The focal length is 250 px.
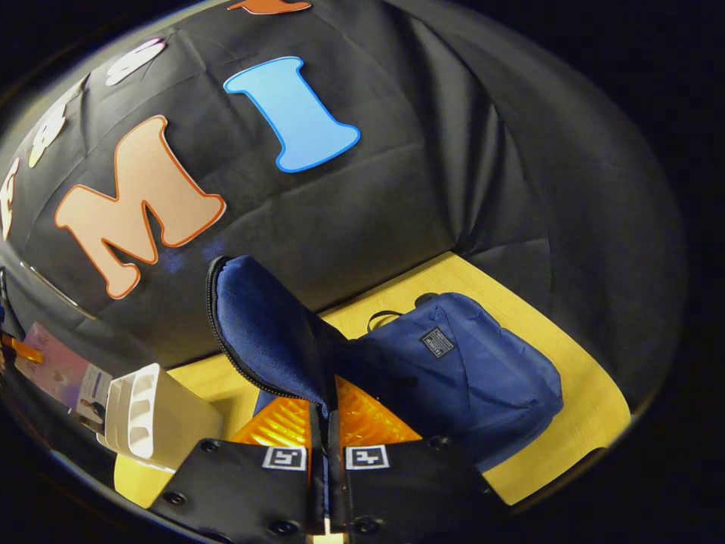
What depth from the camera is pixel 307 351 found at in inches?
4.52

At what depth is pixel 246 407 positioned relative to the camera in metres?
0.380

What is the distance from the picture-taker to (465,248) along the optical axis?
1.786 feet

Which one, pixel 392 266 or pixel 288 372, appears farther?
pixel 392 266

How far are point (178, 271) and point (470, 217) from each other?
629mm

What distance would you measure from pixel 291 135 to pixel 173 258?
1.072 feet

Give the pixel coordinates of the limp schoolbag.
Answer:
(448, 370)

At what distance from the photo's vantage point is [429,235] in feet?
1.672

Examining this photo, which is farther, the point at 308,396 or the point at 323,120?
the point at 323,120

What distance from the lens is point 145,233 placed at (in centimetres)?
30.3

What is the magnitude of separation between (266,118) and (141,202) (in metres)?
0.276

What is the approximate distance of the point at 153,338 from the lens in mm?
425

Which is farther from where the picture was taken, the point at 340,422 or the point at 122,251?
the point at 122,251

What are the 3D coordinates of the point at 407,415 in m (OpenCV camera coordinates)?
(0.058, 0.182, 0.225)

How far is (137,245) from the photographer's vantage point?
30.8 centimetres

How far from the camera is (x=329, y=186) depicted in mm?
382

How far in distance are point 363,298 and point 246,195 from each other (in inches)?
13.19

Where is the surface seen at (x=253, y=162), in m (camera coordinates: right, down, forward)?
(-0.165, -0.199, 0.317)
